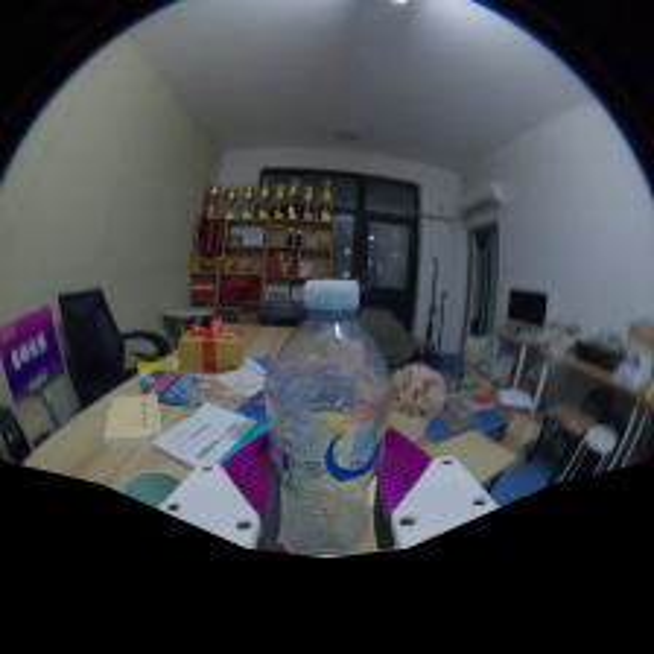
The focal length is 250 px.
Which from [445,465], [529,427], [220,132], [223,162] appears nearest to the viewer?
[445,465]

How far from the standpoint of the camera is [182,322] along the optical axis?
2727 millimetres

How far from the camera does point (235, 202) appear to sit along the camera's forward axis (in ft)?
10.281

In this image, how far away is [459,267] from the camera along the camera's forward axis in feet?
11.977

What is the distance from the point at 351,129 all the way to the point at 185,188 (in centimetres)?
221.8

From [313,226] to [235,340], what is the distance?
2.870 metres

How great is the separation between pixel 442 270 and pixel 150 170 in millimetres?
4068

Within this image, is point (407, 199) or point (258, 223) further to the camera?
point (407, 199)

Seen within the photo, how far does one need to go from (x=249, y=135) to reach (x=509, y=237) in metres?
3.655

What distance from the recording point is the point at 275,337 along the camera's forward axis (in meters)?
1.448

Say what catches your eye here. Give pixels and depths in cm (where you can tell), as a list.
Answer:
- clear plastic water bottle [328, 416]
- cluttered wooden table [89, 445]
- red box [211, 345]: 74.0 cm
- black office chair [94, 337]

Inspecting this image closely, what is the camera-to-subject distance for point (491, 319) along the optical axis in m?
3.137

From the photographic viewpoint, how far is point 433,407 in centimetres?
43.2

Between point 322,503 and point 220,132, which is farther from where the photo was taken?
point 220,132

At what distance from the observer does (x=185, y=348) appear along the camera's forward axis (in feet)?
2.351

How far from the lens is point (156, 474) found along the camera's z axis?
192mm

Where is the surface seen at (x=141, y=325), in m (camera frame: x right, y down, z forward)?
(-1.870, 0.000, 2.042)

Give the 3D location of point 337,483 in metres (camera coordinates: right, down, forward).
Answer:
(0.004, 0.068, 0.095)
